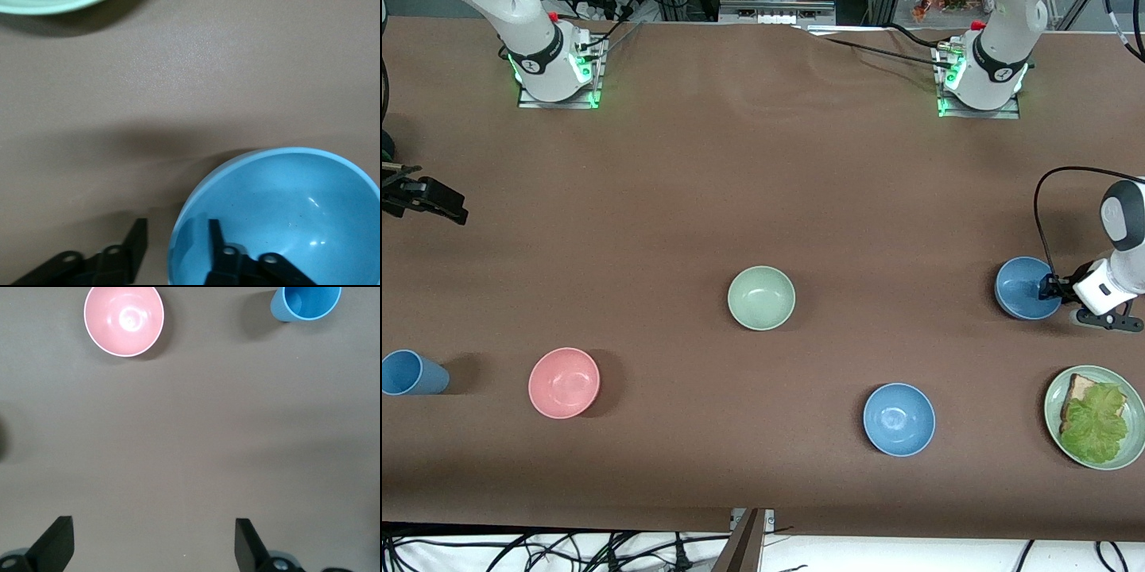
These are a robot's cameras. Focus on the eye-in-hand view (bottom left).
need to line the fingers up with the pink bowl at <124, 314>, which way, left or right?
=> left
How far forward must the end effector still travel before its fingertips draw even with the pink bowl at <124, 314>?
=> 14.3 in
